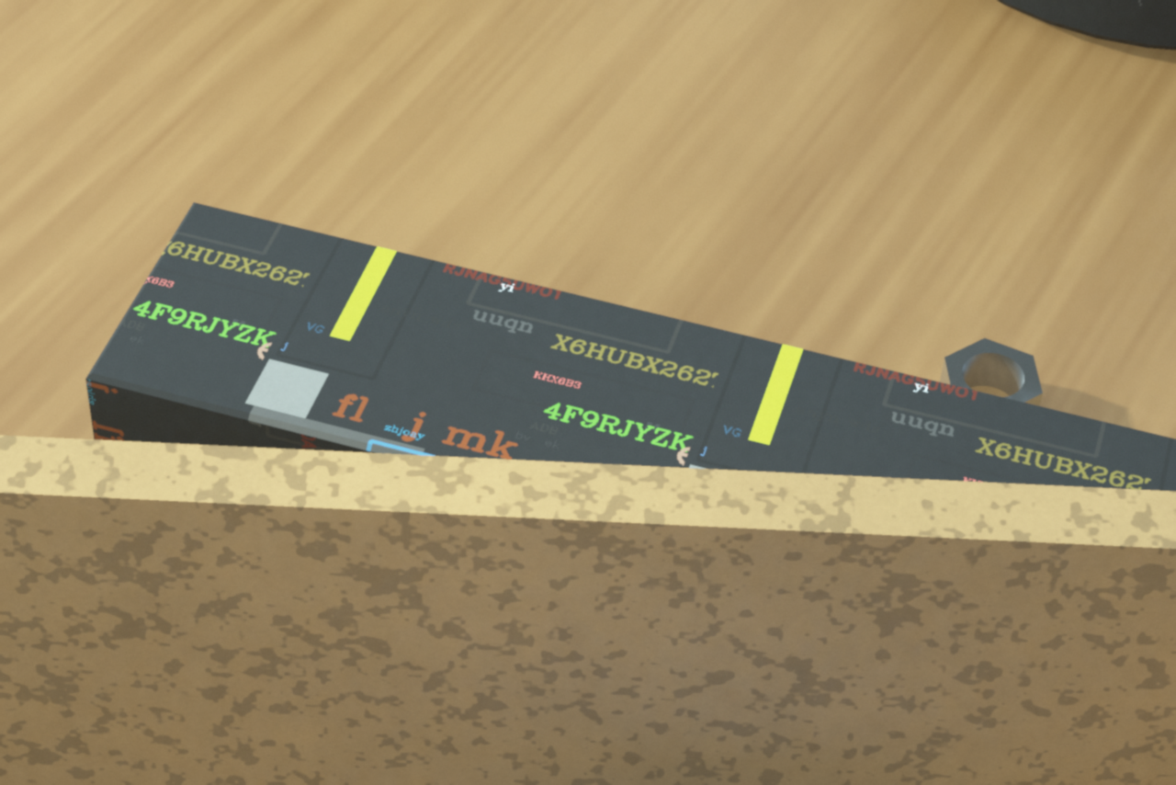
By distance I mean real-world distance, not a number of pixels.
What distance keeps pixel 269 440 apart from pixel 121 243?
0.093 meters

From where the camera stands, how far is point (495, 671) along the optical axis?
1.247ft

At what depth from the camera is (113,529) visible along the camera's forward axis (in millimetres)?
360

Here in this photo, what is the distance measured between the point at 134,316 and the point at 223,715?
76mm

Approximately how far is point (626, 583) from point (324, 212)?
0.163 meters

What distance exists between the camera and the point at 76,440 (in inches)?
14.26

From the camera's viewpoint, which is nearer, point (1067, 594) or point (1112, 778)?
point (1067, 594)

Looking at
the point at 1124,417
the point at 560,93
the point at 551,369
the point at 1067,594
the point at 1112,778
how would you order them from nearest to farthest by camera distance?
the point at 1067,594
the point at 1112,778
the point at 551,369
the point at 1124,417
the point at 560,93

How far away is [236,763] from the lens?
398 millimetres

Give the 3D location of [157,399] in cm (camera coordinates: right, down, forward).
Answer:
(-6.8, 0.1, 42.1)

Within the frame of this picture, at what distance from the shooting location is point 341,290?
0.438 metres

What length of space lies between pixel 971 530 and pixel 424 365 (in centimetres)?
10.7

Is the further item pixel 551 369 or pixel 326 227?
pixel 326 227

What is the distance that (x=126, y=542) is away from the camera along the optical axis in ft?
1.187

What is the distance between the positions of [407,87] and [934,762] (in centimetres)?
20.1

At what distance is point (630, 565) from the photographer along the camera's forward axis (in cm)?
36.2

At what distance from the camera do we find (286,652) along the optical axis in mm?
378

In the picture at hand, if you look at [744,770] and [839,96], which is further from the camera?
[839,96]

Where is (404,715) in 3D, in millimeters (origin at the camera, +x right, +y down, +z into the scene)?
(-27, 47, 388)

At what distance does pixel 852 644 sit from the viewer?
37.3 centimetres

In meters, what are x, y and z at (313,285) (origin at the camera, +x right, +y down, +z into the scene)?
(-0.045, -0.018, 0.439)

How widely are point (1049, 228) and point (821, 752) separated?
0.511ft

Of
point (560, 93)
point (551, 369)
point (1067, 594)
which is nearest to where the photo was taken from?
point (1067, 594)
